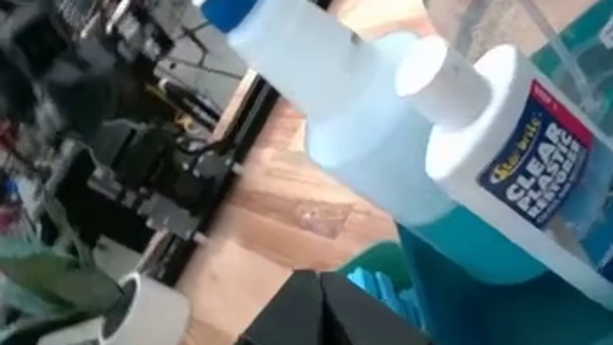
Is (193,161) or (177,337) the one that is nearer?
(177,337)

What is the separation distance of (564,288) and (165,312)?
0.463 meters

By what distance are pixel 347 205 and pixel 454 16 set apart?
0.986ft

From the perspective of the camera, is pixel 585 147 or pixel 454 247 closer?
pixel 585 147

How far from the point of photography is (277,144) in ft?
2.417

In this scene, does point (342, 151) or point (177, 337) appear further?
point (177, 337)

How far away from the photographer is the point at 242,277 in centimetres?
63.3

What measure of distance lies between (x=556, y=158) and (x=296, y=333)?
0.656ft

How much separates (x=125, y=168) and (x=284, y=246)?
0.259 meters

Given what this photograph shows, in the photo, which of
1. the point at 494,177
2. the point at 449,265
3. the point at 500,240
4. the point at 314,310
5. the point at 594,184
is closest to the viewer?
the point at 314,310

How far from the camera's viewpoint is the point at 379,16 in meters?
0.702

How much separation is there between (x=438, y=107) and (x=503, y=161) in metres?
0.036

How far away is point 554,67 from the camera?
0.869 feet

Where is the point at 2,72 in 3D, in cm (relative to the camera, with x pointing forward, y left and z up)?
(51.8, 28.4, 9.4)

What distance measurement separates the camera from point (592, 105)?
10.80 inches

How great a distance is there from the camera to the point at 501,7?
0.256 m

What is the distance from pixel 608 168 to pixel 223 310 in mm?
456

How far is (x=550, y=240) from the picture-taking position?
0.850 feet

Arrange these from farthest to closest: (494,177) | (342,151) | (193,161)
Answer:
(193,161) → (342,151) → (494,177)

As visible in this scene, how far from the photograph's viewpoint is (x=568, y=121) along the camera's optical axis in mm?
249

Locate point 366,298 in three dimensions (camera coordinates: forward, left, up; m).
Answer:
(0.090, -0.009, -0.020)

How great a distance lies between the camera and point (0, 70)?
51.7 centimetres

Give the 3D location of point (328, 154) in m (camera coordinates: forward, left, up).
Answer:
(0.295, -0.011, 0.009)
